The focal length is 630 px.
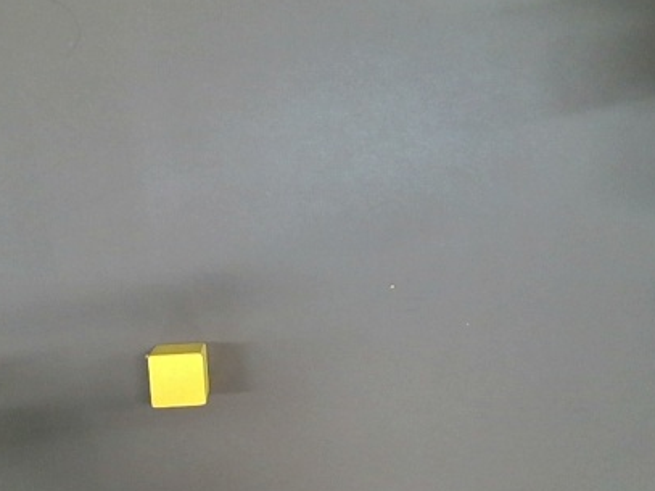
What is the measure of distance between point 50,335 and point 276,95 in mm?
315

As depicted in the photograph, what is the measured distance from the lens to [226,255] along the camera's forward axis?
58.8cm

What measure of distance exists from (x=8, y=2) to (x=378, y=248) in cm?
40.7

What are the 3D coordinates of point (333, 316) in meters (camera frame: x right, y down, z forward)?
(0.005, 0.069, 0.600)

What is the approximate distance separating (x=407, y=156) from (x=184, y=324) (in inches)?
10.38

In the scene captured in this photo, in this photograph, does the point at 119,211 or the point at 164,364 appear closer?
the point at 164,364

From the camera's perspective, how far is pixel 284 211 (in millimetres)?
589

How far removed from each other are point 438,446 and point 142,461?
29.7cm

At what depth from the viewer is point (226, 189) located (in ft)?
1.913

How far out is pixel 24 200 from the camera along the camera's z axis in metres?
0.569

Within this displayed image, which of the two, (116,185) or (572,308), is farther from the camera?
(572,308)

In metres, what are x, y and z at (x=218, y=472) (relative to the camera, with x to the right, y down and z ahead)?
(-0.110, 0.228, 0.603)

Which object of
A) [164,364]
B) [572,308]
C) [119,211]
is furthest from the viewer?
[572,308]

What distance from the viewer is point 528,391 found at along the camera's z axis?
0.619 m

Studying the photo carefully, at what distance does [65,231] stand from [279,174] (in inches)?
8.27

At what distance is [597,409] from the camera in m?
0.625

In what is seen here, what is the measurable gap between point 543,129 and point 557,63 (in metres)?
0.059

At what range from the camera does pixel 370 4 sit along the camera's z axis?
581mm

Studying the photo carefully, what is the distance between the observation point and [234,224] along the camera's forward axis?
0.586m

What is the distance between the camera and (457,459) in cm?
62.0

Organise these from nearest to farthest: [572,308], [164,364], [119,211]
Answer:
1. [164,364]
2. [119,211]
3. [572,308]

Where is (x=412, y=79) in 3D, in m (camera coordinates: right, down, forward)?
(0.076, -0.150, 0.589)
